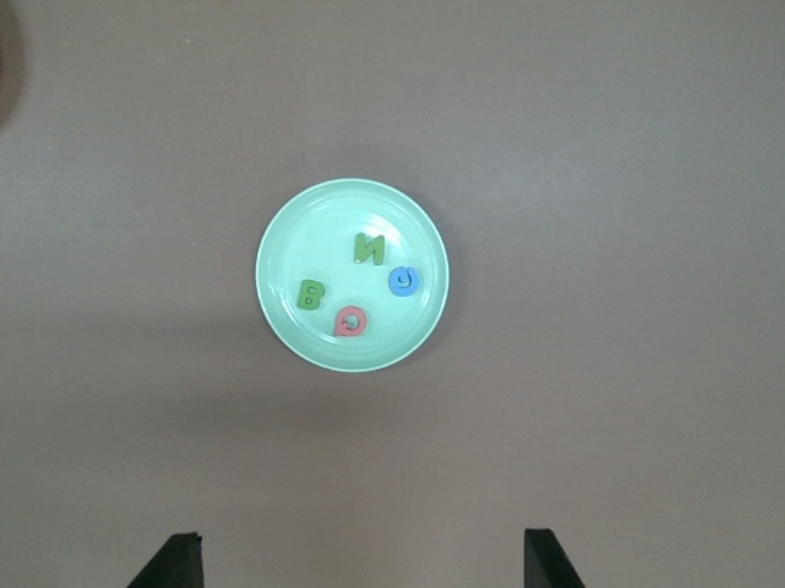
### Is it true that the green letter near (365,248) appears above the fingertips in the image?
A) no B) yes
B)

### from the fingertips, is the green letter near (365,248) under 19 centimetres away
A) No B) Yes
A)

